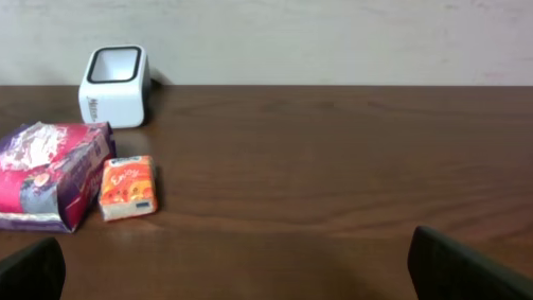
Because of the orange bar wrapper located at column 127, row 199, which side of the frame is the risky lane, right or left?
left
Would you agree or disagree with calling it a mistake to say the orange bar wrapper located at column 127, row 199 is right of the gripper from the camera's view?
agree
